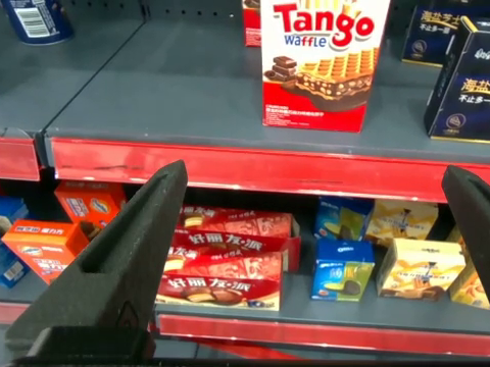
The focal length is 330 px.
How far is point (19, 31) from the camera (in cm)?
38.9
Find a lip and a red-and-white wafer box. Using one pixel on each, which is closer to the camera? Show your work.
Lip: at (326, 168), depth ≈ 29.0 cm
Red-and-white wafer box: at (321, 61), depth ≈ 25.8 cm
Comparison: 25.8 < 29.0
Answer: red-and-white wafer box
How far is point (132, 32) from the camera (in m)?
0.437
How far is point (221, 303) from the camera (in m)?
0.540
